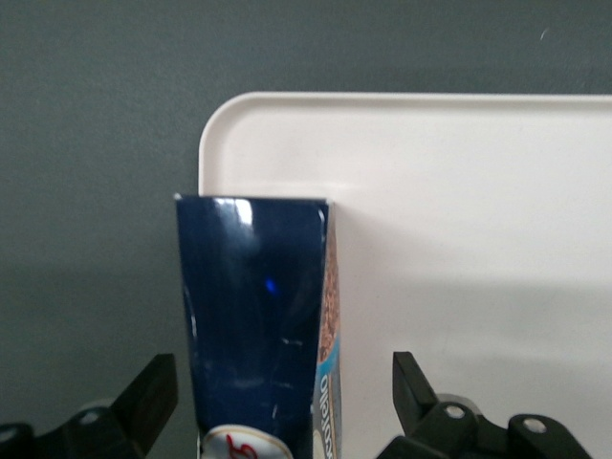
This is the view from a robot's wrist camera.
Prompt: Based on this photo, what's the distance between the spot at (99, 86) and the cookie box at (255, 316)? [centimeters] Reply in plain English.
Response: The distance is about 15.7 cm.

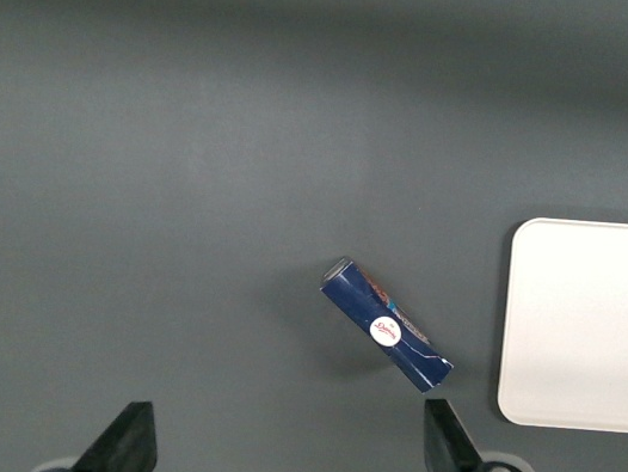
Prompt: Based on this photo, what's the distance between the spot at (17, 184) and the spot at (355, 80)? [centimeters] Reply in plain English.
Response: The distance is about 38.7 cm.

